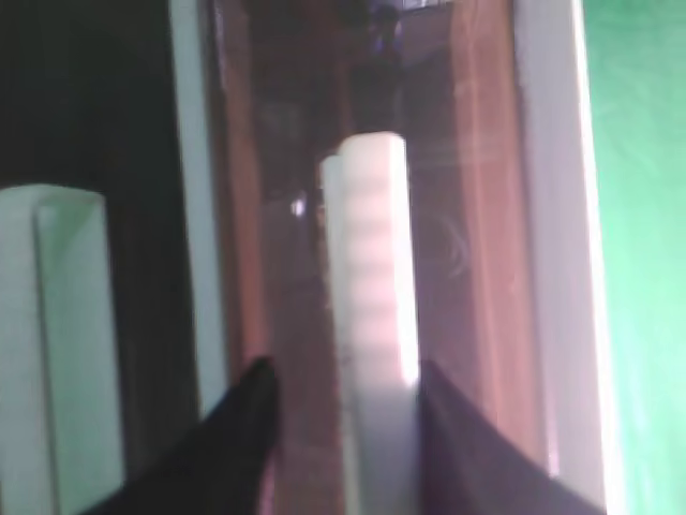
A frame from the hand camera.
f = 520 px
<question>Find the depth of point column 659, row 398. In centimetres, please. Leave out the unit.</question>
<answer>28.5</answer>
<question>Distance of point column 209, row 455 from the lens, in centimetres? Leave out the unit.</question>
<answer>7.6</answer>
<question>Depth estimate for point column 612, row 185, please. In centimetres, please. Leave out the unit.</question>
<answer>29.9</answer>
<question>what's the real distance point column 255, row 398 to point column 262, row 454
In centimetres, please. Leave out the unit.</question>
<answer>1.0</answer>
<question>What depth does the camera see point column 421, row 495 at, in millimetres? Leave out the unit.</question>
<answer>95</answer>
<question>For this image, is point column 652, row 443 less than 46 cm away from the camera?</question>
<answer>yes</answer>
